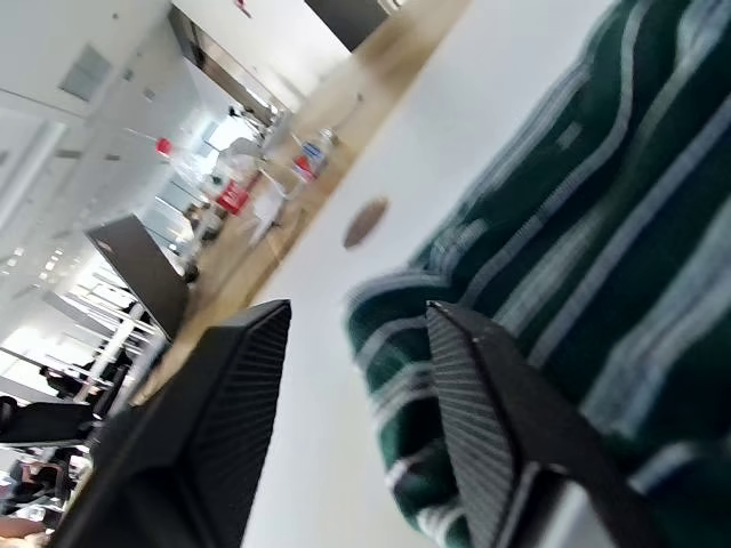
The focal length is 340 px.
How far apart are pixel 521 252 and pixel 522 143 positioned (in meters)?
0.075

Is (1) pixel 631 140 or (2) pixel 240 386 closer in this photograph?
(2) pixel 240 386

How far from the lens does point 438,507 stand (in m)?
0.100

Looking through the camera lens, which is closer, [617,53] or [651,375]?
[651,375]

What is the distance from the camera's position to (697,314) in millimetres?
90

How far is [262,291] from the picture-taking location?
43.8cm

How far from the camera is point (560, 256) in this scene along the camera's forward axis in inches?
5.17

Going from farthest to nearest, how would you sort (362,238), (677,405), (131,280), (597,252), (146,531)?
(131,280), (362,238), (597,252), (677,405), (146,531)

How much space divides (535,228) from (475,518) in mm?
118

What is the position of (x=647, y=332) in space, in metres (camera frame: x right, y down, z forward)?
(0.079, 0.011, 0.097)

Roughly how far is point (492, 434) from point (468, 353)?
0.055 feet

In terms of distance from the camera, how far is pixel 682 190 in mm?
108

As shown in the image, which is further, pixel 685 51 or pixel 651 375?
pixel 685 51

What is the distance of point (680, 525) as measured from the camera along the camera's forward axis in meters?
0.068

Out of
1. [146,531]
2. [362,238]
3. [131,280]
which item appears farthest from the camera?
[131,280]

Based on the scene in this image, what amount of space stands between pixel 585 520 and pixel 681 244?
0.097 metres

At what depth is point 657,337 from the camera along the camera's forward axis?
9.5 centimetres

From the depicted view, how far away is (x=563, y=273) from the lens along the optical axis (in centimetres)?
12.6

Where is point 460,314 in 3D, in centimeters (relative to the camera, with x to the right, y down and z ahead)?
(2.3, 0.5, 8.5)

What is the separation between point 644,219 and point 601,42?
12.3 centimetres

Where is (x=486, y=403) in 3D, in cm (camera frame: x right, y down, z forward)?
(2.1, 2.0, 6.2)

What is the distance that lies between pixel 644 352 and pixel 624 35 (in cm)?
16.2

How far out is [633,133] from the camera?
13.5cm
